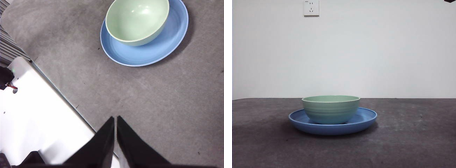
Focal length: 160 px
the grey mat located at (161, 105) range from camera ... 31.4 cm
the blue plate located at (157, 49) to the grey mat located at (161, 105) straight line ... 12.6 cm
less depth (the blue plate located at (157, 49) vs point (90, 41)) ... The blue plate located at (157, 49)
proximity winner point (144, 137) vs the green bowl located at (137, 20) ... Point (144, 137)
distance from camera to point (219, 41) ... 31.2 cm
